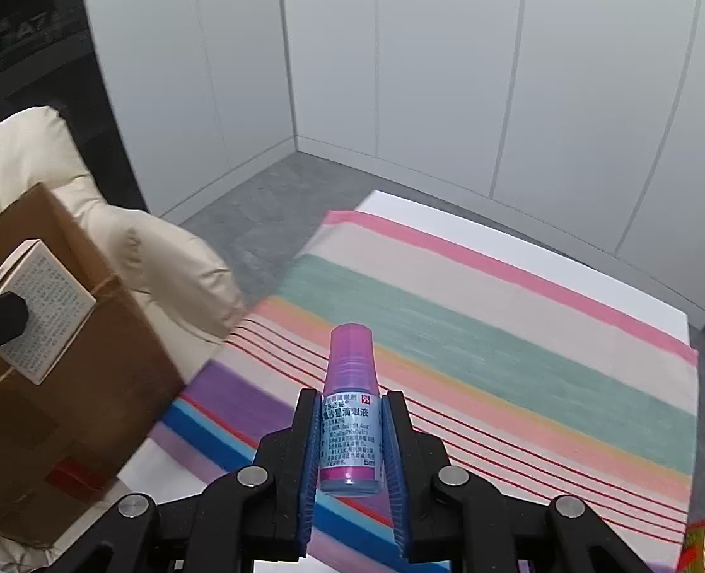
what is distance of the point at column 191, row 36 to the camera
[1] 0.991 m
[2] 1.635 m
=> 1
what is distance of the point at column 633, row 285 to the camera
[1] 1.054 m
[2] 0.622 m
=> 1
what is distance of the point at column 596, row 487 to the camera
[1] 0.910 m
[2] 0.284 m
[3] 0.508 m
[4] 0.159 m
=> 2
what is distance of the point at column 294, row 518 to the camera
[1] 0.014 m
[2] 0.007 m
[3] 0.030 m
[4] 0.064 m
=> 4
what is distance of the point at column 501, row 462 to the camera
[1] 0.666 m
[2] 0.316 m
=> 2
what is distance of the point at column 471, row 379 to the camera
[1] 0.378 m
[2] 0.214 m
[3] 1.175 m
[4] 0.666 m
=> 1
